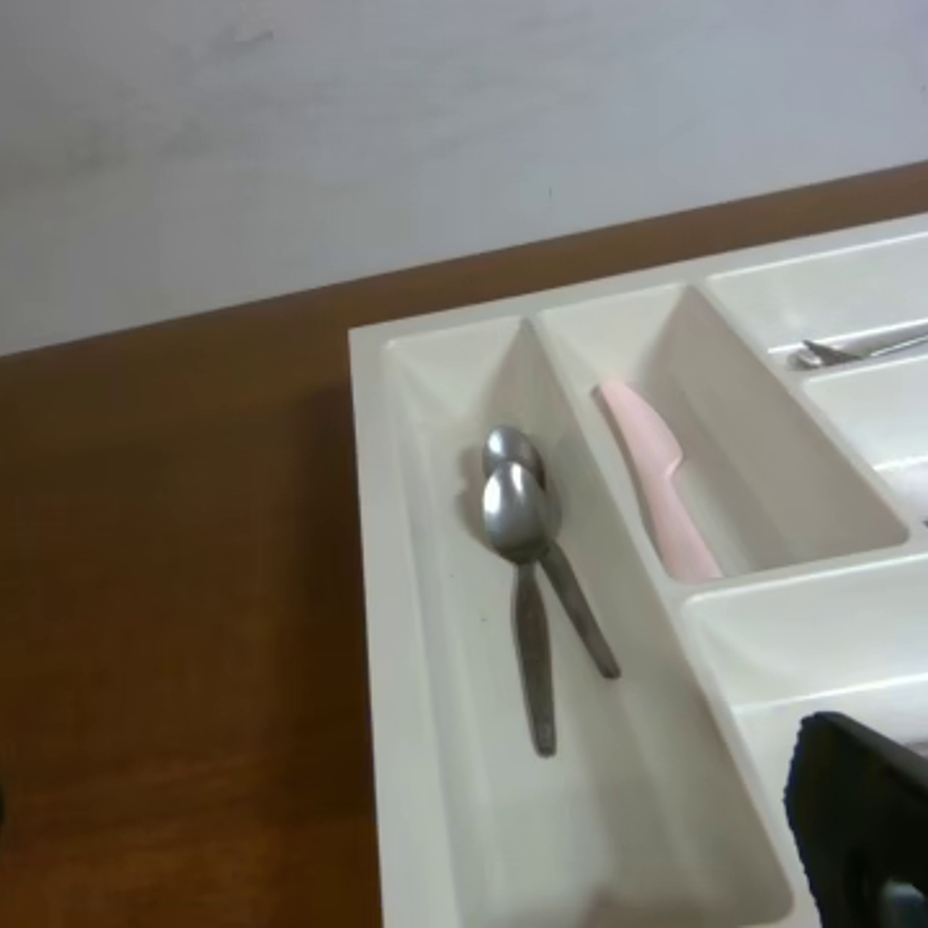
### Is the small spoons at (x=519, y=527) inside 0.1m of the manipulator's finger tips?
Nope

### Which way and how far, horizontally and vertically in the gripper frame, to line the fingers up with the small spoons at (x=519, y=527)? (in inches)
Right 1.9in; down 4.0in

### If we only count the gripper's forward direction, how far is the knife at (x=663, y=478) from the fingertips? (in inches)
10.2in

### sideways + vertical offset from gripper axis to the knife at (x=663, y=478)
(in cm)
Right 11.6cm; down 9.5cm

